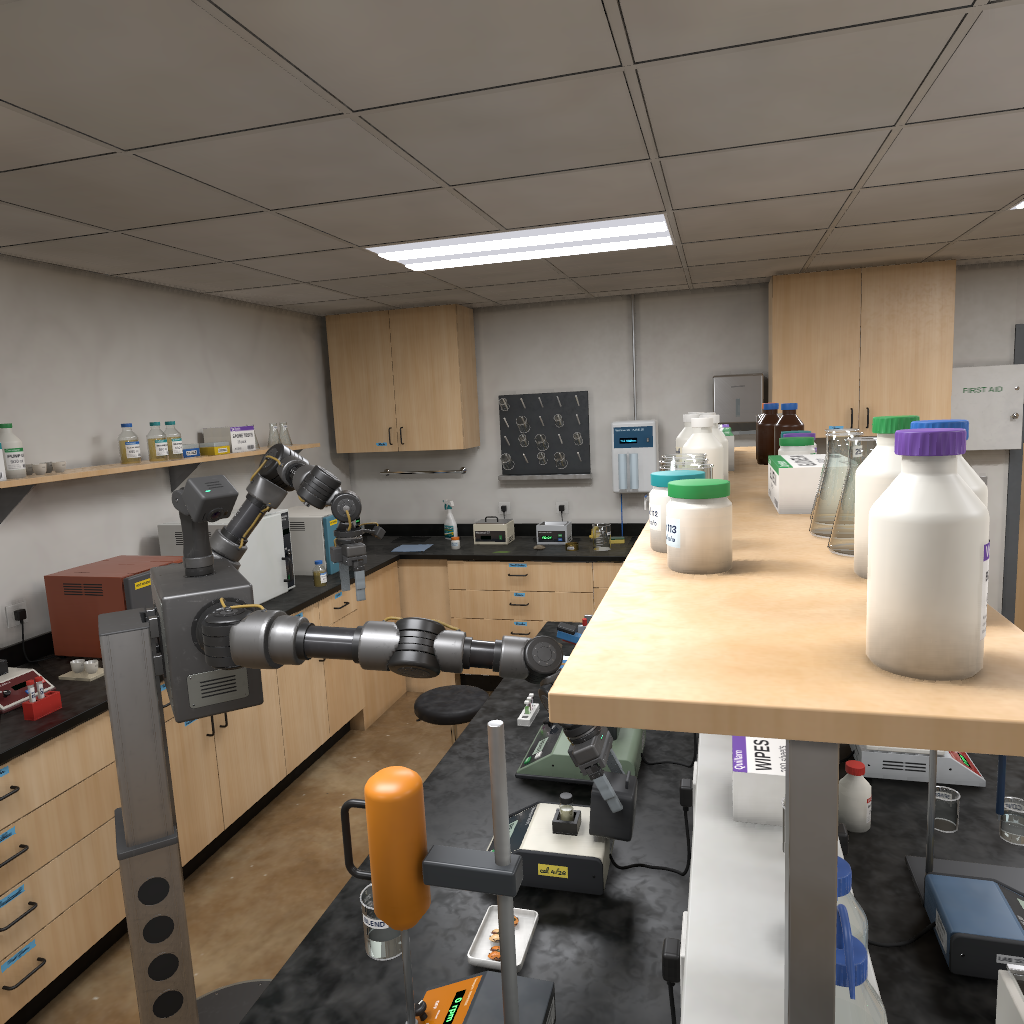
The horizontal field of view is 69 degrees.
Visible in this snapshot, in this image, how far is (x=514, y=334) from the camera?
4.850 meters

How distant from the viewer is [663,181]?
87.73 inches

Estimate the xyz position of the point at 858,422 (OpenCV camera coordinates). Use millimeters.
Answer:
(1928, -498, 4121)

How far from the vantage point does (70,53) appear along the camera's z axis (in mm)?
1294

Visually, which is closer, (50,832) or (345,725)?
(50,832)

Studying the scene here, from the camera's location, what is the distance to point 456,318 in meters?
4.595

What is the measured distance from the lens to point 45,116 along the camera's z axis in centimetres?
155.1

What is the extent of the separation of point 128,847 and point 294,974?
0.606 metres

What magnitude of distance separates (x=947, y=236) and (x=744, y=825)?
319.1cm

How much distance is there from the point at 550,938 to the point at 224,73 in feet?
5.457

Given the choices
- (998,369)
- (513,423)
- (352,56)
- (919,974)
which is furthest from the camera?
(513,423)

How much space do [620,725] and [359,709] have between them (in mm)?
3857

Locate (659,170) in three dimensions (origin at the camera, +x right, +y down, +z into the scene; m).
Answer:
(0.422, -0.977, 2.118)

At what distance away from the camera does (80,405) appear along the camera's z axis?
309.3 cm

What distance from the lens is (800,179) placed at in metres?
2.285

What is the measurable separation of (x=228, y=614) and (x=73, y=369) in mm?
2201

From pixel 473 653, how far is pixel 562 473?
356.5cm

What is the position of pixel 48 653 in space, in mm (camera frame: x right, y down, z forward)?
(-1823, 557, 2913)

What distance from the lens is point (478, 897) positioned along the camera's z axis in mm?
1350

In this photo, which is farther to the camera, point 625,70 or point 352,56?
point 625,70

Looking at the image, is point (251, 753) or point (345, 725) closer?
point (251, 753)

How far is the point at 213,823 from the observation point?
2.930 m

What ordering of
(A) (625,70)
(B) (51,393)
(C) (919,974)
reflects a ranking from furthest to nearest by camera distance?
(B) (51,393) → (A) (625,70) → (C) (919,974)
